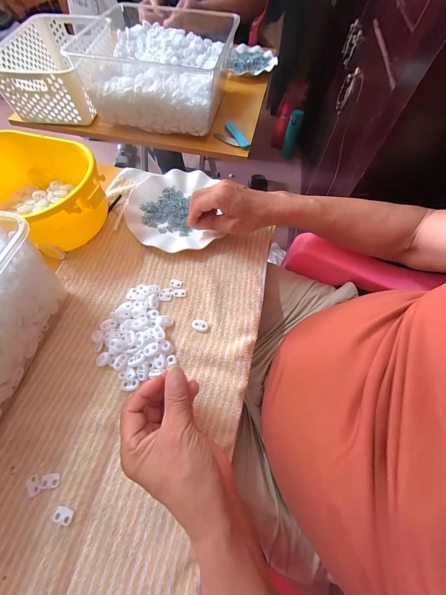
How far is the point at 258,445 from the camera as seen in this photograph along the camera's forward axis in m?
0.347

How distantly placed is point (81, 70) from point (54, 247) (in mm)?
429

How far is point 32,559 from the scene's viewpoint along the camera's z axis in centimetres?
24.9

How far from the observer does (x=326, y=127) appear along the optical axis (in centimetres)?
118.3

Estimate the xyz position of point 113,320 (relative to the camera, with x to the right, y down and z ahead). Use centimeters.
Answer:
(-15.3, 2.9, 33.4)

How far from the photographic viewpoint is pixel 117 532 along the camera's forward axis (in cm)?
25.9

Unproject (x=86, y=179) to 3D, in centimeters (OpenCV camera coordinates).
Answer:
(-19.1, -16.6, 31.5)

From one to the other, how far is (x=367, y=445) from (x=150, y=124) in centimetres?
65.4

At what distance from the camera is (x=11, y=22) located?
121.8cm

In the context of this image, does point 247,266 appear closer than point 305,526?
No

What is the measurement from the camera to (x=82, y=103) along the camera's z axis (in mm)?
497

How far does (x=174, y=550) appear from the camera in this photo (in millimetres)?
255

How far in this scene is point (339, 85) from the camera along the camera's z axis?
1.010m

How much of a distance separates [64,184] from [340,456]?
556mm

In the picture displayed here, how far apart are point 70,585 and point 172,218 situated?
17.57 inches

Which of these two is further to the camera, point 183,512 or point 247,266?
point 247,266

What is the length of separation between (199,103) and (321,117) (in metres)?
1.008

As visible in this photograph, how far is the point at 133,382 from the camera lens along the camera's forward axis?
1.014 feet

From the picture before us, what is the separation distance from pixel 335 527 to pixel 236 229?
32.8 centimetres

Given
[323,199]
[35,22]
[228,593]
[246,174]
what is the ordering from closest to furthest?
[228,593]
[323,199]
[35,22]
[246,174]

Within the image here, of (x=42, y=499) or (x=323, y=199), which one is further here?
(x=323, y=199)

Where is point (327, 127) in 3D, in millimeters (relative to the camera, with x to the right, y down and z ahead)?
(527, -875, 1182)

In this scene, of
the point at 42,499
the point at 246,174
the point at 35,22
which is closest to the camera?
the point at 42,499
